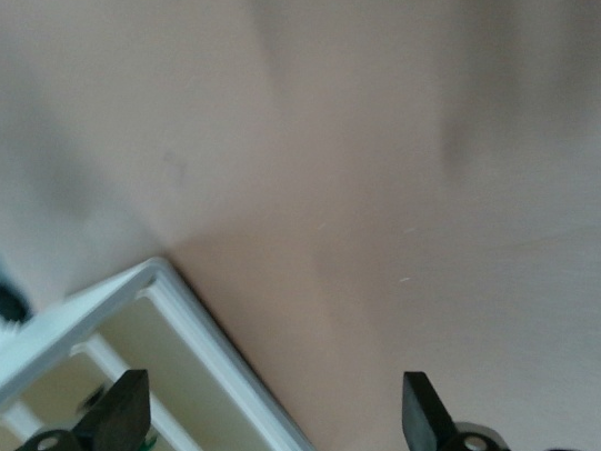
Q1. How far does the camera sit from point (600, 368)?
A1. about 21.4 cm

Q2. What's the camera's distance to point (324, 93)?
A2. about 21.9 cm

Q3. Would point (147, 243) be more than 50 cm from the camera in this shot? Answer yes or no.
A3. no

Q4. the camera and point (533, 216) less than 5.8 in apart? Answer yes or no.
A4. no

